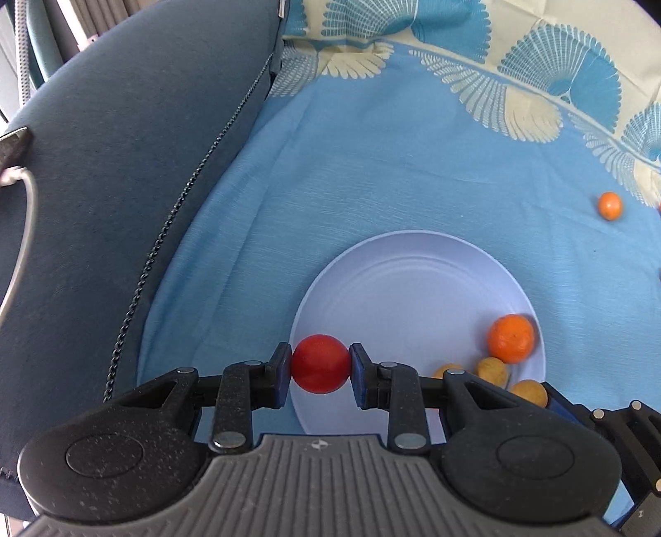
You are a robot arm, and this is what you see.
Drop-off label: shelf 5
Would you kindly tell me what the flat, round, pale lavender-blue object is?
It is a plate.
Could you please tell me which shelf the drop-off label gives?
The drop-off label gives shelf 5.
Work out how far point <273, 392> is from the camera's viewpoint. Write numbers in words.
four inches
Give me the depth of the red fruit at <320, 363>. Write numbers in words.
five inches
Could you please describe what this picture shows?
A black gripper holds a round red object above a pale plate with a few small round items on it, all on a blue cloth with a patterned border beside a dark blue padded surface.
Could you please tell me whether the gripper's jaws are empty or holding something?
The gripper's jaws are holding something.
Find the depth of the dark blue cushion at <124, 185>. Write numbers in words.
seven inches
